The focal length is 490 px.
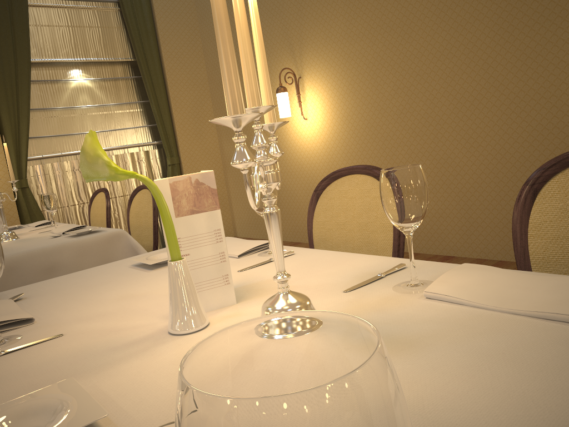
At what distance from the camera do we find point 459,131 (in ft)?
11.9

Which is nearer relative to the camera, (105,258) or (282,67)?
(105,258)

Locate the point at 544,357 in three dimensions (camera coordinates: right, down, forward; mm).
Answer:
(316, 174, 598)

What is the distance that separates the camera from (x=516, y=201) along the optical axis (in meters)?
1.19

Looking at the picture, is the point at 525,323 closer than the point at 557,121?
Yes

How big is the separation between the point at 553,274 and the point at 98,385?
0.79 meters

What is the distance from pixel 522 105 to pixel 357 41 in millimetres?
1541

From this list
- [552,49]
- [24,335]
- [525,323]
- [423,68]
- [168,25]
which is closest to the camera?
[525,323]

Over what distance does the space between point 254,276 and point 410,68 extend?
3129 mm

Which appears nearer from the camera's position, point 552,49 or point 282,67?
point 552,49

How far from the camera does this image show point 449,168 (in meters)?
3.76

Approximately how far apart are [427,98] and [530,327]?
3.36 metres

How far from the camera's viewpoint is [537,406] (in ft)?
1.65

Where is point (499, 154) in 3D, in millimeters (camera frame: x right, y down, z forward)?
(1498, -409, 3437)

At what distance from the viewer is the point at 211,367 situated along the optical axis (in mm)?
204

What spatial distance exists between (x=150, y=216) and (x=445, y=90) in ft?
7.58

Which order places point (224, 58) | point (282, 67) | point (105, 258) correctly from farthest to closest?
point (282, 67) → point (105, 258) → point (224, 58)

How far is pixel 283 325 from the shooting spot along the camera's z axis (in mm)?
216

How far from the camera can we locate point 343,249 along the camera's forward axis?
170 centimetres

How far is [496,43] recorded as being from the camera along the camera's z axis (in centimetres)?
330

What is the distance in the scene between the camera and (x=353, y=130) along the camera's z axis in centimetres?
445

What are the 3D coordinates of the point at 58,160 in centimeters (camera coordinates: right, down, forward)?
(-244, -57, 531)

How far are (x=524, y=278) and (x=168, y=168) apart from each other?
5.43 meters
